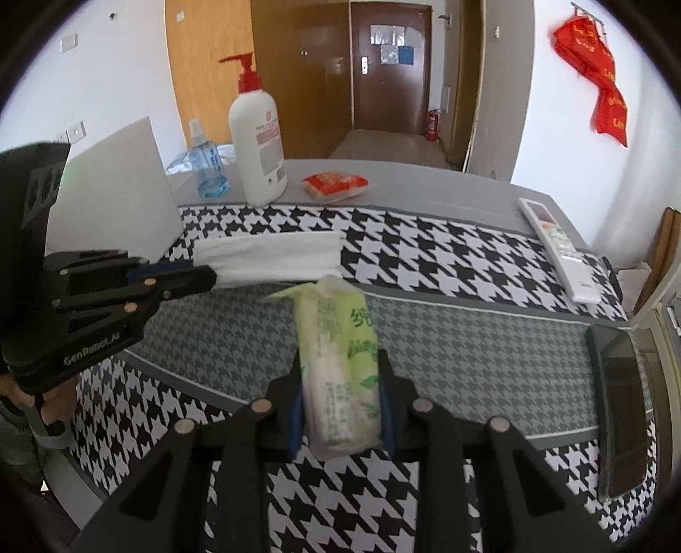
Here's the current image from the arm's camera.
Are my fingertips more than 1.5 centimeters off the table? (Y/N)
Y
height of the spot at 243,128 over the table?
Its height is 10.5 centimeters.
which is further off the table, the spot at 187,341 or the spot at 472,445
The spot at 472,445 is higher.
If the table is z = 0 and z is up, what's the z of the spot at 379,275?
It's 0.0 centimeters up.
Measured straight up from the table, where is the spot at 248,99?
It's 13.8 centimeters up.
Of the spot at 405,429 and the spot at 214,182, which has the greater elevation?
It's the spot at 405,429.
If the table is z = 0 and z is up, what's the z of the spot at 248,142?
Its height is 8.8 centimeters.
